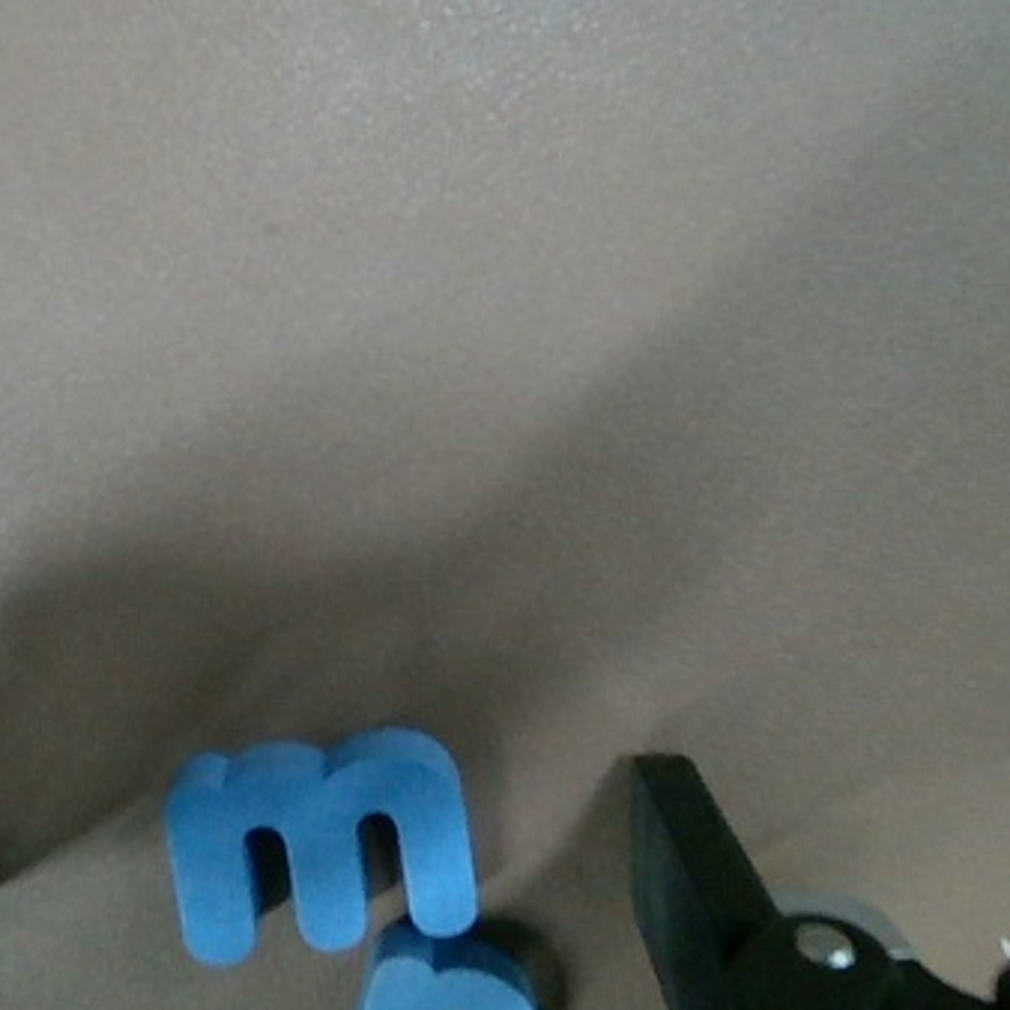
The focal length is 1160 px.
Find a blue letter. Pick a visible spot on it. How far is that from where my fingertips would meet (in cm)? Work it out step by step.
Where the fingertips would meet: at (294, 775), depth ≈ 16.4 cm
Blue letter: at (294, 790), depth ≈ 14.1 cm
Forward = object depth - fingertip depth = 14.1 - 16.4 = -2.3 cm
Right of the fingertips ≈ 0.1 cm
Down from the fingertips ≈ -0.6 cm
Distance = sqrt(forward^2 + right^2 + down^2) = sqrt((-2.3)^2 + 0.1^2 + (-0.6)^2) = 2.4 cm
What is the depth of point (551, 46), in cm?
14.0
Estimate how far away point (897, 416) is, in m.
0.143
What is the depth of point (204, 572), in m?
0.146
